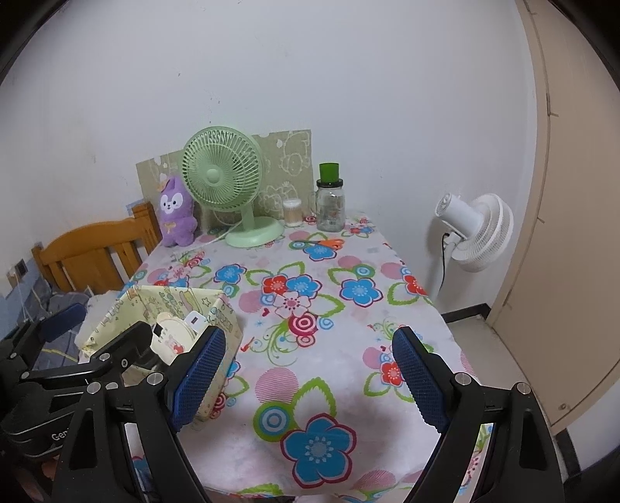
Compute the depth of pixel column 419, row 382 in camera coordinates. approx. 7.9 centimeters
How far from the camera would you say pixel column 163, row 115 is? approx. 54.0 centimeters
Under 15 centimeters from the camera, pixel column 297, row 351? no
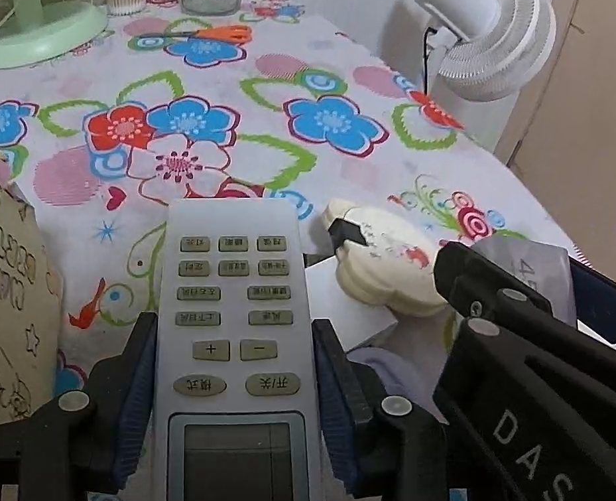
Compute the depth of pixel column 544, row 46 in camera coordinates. approx. 55.0 centimeters
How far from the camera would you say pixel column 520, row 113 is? approx. 114.1 centimeters
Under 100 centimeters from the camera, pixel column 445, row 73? yes
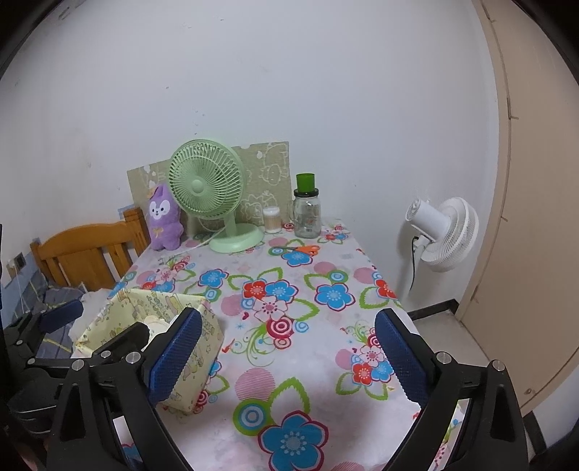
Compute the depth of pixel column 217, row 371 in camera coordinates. approx. 29.8 centimeters
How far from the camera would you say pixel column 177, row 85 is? approx. 52.1 centimeters
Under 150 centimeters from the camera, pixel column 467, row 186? yes
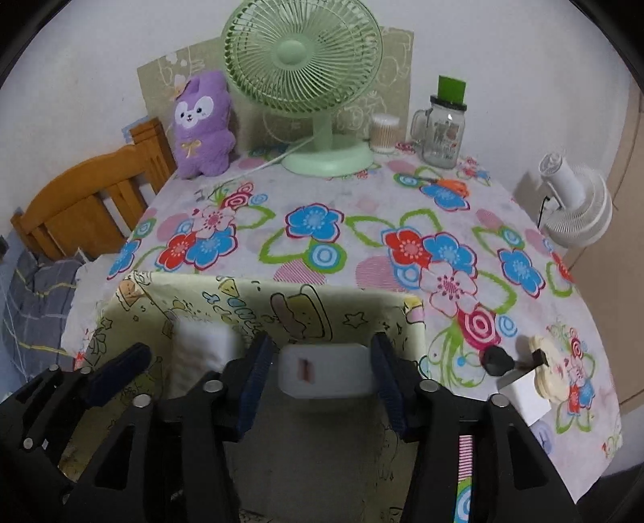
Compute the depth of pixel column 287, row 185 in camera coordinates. approx. 38.0 centimeters
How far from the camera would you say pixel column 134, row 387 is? approx. 13.1 centimeters
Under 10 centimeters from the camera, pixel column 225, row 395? yes
